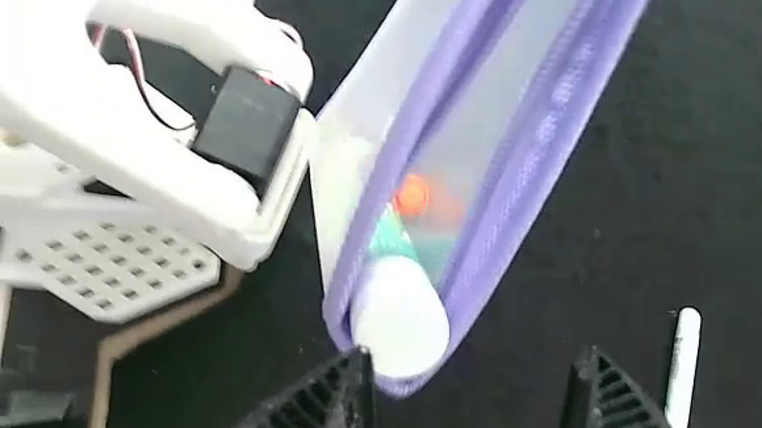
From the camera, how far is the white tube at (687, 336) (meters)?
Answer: 0.375 meters or so.
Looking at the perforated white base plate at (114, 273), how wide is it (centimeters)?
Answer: Somewhere near 4.1 centimeters.
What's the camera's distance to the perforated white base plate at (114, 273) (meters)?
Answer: I'd estimate 0.252 meters.
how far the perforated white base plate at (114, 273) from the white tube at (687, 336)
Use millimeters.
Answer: About 324 millimeters apart.
